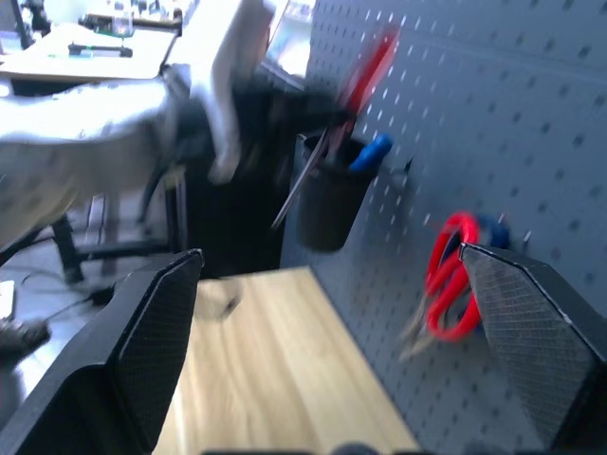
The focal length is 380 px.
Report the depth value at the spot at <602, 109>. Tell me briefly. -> The distance from the camera to the spot at <602, 109> is 21.1 centimetres.
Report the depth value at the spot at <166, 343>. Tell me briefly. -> The distance from the camera to the spot at <166, 343> is 7.9 centimetres.
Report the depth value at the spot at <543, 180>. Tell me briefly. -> The distance from the camera to the spot at <543, 180> is 24.6 centimetres.
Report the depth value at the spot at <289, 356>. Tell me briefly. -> The distance from the camera to the spot at <289, 356> is 49.3 centimetres.
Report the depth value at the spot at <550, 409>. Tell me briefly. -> The distance from the camera to the spot at <550, 409> is 7.0 centimetres.
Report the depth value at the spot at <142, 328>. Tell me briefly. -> The distance from the camera to the spot at <142, 328> is 6.9 centimetres.
